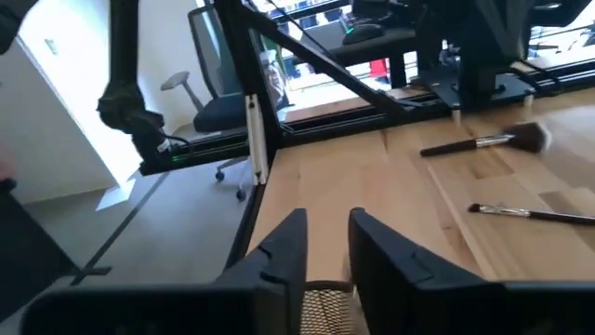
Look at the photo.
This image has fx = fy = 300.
Query: sideways offset the brush seen at (525,136) vs gripper
Answer in centimeters.
Result: Right by 27.5 centimetres.
Query: sideways offset the silver metal ferrule seen at (488,140) vs gripper
Answer in centimeters.
Result: Right by 24.0 centimetres.
Query: how far till the fingertips are even with the brush seen at (525,136)
Answer in centimeters.
Result: 28.1 centimetres.
Query: How far forward is the silver metal ferrule seen at (488,140), measured from the fingertips along where the gripper points? Answer in centimeters.
Result: 29.9 centimetres.
